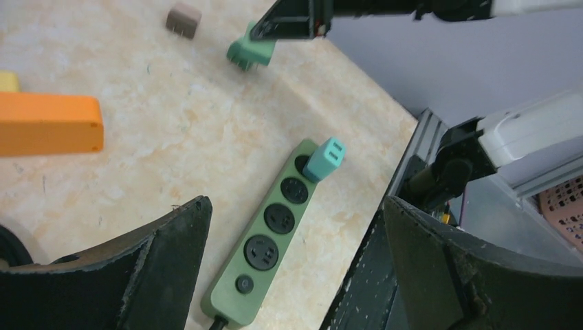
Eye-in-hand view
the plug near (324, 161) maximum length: 2.4 in
